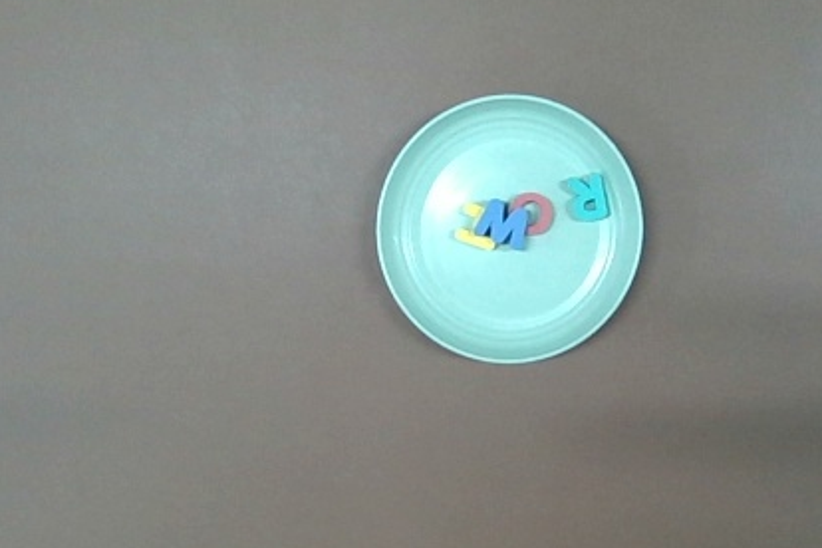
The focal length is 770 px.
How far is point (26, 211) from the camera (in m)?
0.616
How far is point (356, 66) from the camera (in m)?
0.585
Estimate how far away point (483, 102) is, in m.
0.563
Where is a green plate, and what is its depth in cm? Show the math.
Pixel: (501, 290)
Opposite edges: (510, 96), (510, 362)
Size in the image = 362 - 96 = 266 px
Actual size ~ 19.8 cm
Depth = focal length * actual size / size in the image = 770 * 19.8 / 266 = 57.3 cm
